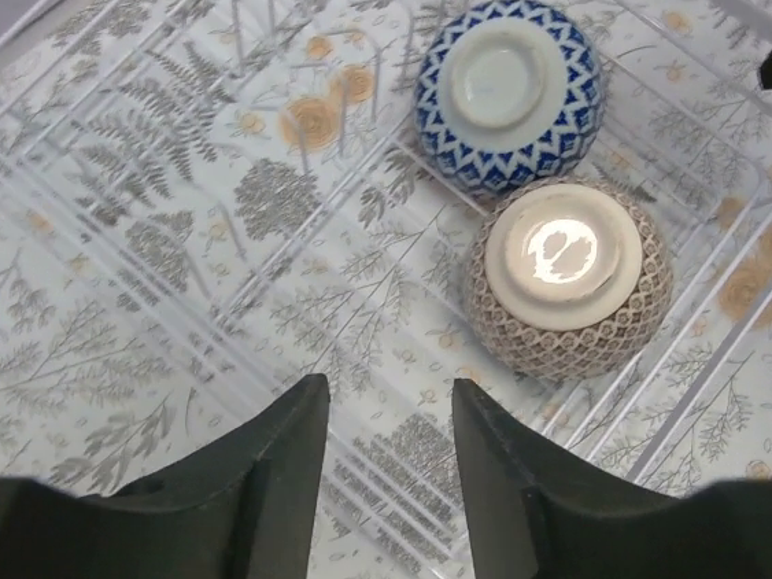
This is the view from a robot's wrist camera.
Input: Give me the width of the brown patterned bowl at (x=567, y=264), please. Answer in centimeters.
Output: 10.5
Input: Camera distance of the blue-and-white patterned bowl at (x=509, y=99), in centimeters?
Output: 28.0
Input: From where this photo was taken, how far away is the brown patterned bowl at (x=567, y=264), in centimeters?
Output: 25.4
